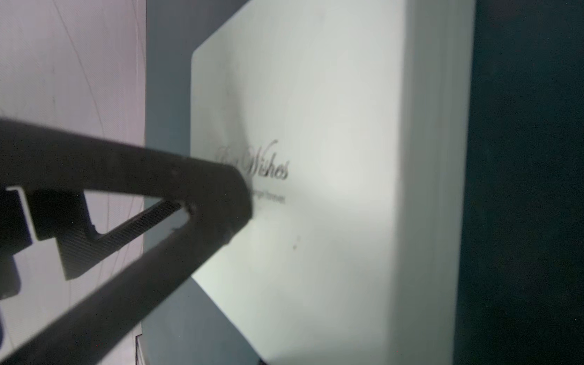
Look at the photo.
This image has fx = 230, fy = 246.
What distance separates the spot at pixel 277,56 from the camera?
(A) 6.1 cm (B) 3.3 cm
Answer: A
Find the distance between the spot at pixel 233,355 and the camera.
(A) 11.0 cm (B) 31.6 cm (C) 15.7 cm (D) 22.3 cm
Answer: C
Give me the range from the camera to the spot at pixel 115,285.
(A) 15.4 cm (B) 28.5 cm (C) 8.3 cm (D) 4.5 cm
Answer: D
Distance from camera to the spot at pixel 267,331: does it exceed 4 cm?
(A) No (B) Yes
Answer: B
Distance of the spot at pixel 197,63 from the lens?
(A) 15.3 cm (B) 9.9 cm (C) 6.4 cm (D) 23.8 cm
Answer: B
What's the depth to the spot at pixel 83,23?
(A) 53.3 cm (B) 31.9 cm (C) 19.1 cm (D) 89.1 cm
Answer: B
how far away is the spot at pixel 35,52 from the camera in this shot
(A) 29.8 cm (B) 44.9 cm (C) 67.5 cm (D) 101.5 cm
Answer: A
